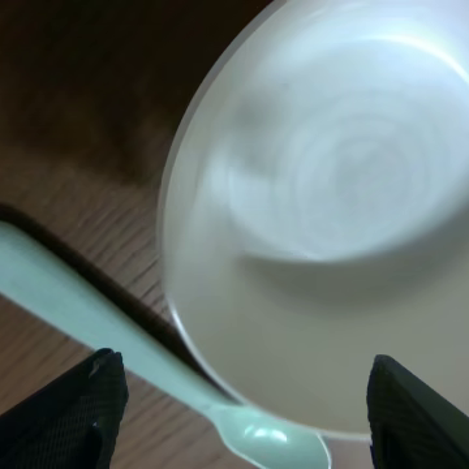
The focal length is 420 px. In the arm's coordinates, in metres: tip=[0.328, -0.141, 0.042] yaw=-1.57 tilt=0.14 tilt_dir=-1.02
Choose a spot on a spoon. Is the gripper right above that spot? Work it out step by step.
Spoon: pixel (5, 259)
Spot straight below the gripper: (231, 332)
Error right in the image ≈ -0.067 m
Error up in the image ≈ 0.012 m
Image right, in the arm's axes = (cos(yaw), sin(yaw)) = (cos(-1.57), sin(-1.57)) = (0.001, -1.000)
Image up, in the arm's axes = (-sin(yaw), cos(yaw)) = (1.000, 0.001)
Move = error right × image right + error up × image up = -0.067 × (0.001, -1.000) + 0.012 × (1.000, 0.001) = (0.012, 0.067) m
New position = tip + move = (0.328, -0.141) + (0.012, 0.067) = (0.340, -0.074) m
Length of the move = √(0.012² + 0.067²) = 0.068 m
Lined up (within 0.02 m)? 0.068 ≥ 0.02, so no
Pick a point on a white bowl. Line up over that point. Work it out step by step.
White bowl: pixel (411, 194)
Spot straight below the gripper: (231, 332)
Error right in the image ≈ 0.062 m
Error up in the image ≈ 0.029 m
Image right, in the arm's axes = (cos(yaw), sin(yaw)) = (cos(-1.57), sin(-1.57)) = (0.001, -1.000)
Image up, in the arm's axes = (-sin(yaw), cos(yaw)) = (1.000, 0.001)
Move = error right × image right + error up × image up = 0.062 × (0.001, -1.000) + 0.029 × (1.000, 0.001) = (0.029, -0.062) m
New position = tip + move = (0.328, -0.141) + (0.029, -0.062) = (0.357, -0.203) m
Length of the move = √(0.029² + (-0.062)²) = 0.068 m
Lined up to begin with (within 0.02 m)? 0.068 ≥ 0.02, so no
